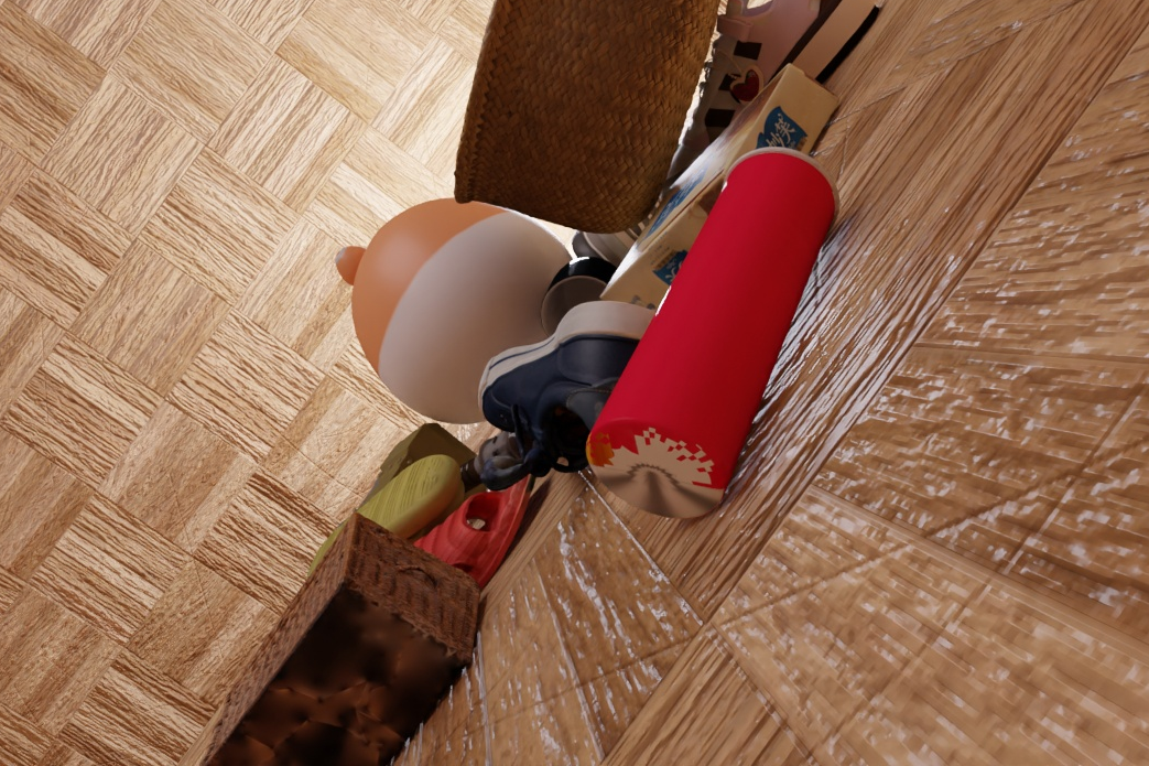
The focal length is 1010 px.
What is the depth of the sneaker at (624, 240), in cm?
120.5
